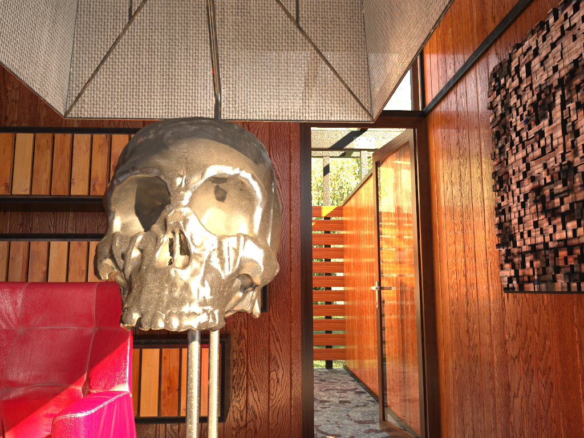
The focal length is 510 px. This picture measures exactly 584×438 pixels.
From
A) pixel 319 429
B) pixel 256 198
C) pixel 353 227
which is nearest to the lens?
pixel 256 198

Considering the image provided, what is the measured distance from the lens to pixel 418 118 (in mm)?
2972

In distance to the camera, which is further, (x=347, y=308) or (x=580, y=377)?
(x=347, y=308)

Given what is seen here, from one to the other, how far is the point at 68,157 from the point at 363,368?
3.45m

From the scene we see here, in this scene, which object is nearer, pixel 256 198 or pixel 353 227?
pixel 256 198

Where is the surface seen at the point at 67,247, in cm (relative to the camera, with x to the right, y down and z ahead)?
(-109, 14, 247)

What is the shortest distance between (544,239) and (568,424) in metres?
0.58

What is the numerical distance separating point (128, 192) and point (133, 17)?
20cm

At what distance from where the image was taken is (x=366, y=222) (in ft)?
15.6

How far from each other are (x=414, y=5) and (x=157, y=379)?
7.67 feet

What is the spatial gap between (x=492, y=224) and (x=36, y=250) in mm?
2103

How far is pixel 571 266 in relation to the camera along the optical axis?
146cm

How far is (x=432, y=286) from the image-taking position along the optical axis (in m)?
2.84

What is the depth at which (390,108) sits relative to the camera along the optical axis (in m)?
3.00

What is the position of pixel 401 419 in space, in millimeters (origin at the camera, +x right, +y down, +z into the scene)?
(673, 1228, 3098)

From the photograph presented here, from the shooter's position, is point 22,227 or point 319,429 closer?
point 22,227

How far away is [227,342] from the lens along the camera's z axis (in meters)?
2.54

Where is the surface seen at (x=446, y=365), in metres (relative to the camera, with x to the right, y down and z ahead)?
(0.81, 0.76, 2.63)

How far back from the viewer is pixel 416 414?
9.58ft

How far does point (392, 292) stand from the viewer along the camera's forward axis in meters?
3.28

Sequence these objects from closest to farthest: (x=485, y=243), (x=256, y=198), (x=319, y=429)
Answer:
(x=256, y=198)
(x=485, y=243)
(x=319, y=429)

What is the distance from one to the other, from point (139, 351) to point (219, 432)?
658 millimetres

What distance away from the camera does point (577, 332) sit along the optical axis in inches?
60.3
